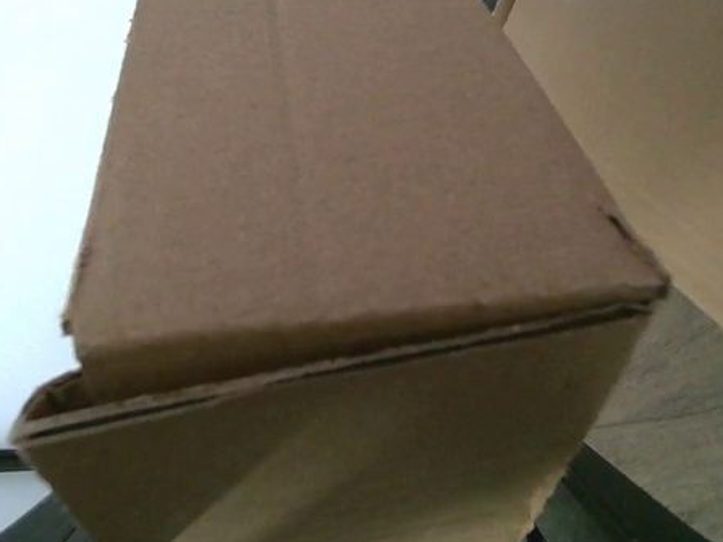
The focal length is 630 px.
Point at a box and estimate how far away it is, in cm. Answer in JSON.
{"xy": [364, 288], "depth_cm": 5.0}
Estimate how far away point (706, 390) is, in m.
0.261
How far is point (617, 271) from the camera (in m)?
0.051
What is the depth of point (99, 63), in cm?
42.9
